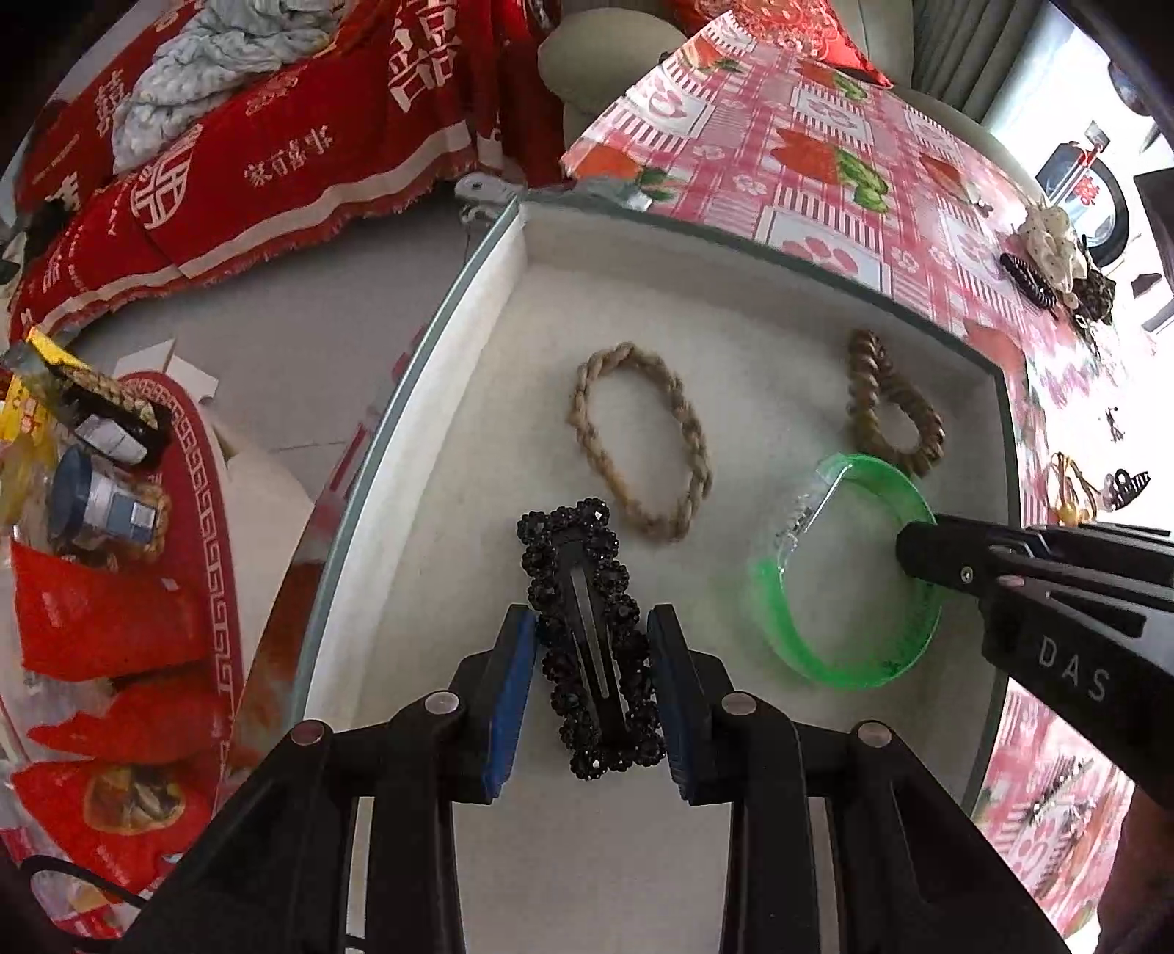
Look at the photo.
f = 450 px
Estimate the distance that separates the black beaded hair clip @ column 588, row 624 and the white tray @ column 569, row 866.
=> I'd say 82 millimeters.
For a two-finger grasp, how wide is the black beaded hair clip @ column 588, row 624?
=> The black beaded hair clip @ column 588, row 624: about 25 millimeters.
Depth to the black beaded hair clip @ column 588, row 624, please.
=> That's 119 millimeters.
